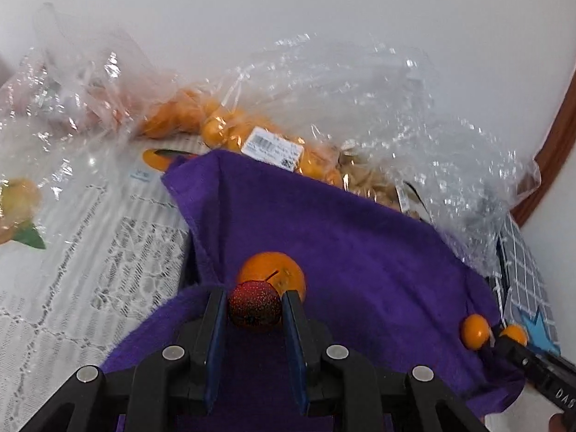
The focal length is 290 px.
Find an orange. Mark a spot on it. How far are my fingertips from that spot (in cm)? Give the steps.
Where the fingertips would meet: at (253, 299), depth ≈ 13.1 cm
Orange: at (275, 267), depth ≈ 15.7 cm
Ahead = object depth - fingertip depth = 15.7 - 13.1 = 2.6 cm
Right of the fingertips ≈ 1.2 cm
Down from the fingertips ≈ -1.2 cm
Straight-line distance = sqrt(ahead^2 + right^2 + down^2) = sqrt(2.6^2 + 1.2^2 + (-1.2)^2) = 3.1 cm
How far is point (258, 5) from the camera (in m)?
0.288
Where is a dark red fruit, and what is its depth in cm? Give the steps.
Location: (254, 302)
Edges: (254, 280), (254, 329)
Size in pixels = 329 - 280 = 49 px
Real size ≈ 2.1 cm
Depth = focal length * real size / size in pixels = 290 * 2.1 / 49 = 12.4 cm
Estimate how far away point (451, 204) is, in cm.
31.0
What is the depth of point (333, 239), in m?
0.256
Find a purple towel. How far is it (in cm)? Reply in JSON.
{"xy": [390, 292], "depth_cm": 22.9}
